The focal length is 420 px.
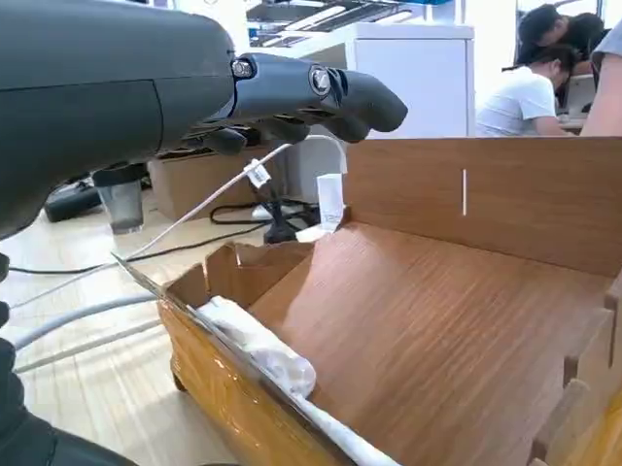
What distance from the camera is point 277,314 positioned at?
0.272m

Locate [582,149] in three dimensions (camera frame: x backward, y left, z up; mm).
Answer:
(-200, -124, 39)

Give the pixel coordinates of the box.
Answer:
[500,321]

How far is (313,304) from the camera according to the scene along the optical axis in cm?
26.6

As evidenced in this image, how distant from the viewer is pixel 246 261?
0.968 feet

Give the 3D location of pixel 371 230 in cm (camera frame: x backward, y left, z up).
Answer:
(-30.8, -4.3, 0.2)

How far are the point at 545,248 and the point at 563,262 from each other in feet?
0.035

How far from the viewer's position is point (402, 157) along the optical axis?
0.899ft

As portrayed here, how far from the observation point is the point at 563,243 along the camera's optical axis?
0.218 metres

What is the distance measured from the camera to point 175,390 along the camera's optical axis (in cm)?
28.0

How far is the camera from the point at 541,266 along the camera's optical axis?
226 mm

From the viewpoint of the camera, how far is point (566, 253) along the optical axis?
21.9 centimetres
